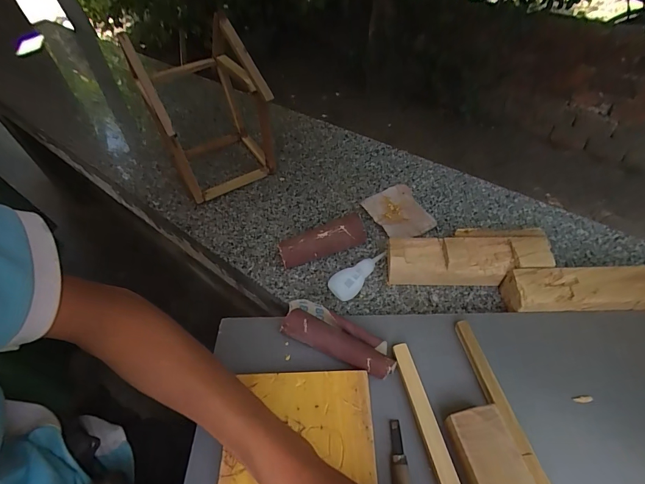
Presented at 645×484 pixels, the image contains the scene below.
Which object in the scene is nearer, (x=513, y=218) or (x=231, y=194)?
(x=513, y=218)

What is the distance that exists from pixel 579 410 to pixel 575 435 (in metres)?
0.020

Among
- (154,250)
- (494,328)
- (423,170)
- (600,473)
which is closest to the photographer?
(600,473)

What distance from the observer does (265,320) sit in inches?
14.21

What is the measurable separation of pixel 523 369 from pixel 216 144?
1.749 ft

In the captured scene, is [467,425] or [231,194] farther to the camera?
[231,194]

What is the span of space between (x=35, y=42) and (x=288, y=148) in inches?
35.52

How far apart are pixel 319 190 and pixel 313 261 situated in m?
0.125

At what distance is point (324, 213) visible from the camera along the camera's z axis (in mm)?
477

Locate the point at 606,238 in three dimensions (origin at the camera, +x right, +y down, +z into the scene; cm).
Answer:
(32.2, -0.4, 41.5)

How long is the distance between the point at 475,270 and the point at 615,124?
1993mm

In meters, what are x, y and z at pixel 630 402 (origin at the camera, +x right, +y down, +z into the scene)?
(0.242, 0.126, 0.287)

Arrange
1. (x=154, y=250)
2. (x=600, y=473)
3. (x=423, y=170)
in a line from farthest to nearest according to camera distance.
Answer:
(x=154, y=250)
(x=423, y=170)
(x=600, y=473)

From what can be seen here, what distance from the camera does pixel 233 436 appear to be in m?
0.240

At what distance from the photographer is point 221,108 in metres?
0.732

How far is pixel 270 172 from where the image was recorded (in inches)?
20.87

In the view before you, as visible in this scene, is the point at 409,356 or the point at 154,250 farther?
the point at 154,250

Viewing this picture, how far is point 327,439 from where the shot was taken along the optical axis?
27.4 centimetres

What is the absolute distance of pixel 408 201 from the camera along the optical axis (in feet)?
1.571

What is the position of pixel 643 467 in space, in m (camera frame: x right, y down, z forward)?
(0.230, 0.162, 0.262)

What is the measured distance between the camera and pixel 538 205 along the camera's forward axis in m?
0.452

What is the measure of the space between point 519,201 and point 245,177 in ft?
1.208

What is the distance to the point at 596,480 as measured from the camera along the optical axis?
25.9cm
